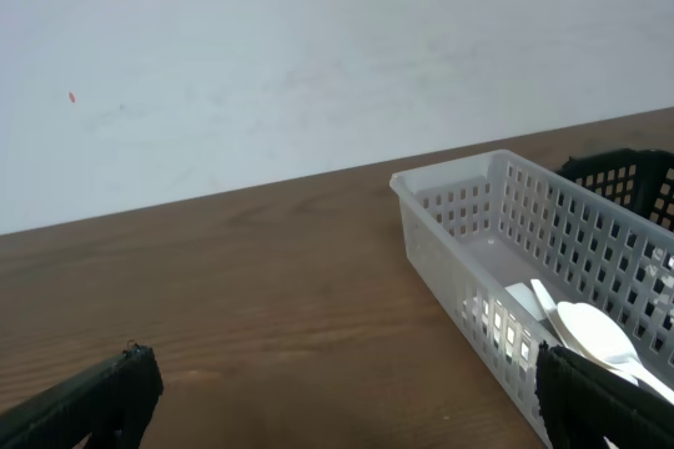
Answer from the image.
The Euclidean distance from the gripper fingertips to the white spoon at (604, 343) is 270 mm.
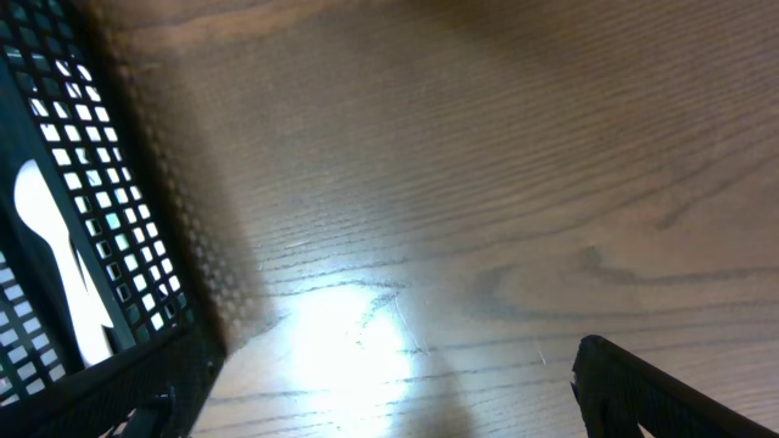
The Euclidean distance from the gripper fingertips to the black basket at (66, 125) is 209 mm.
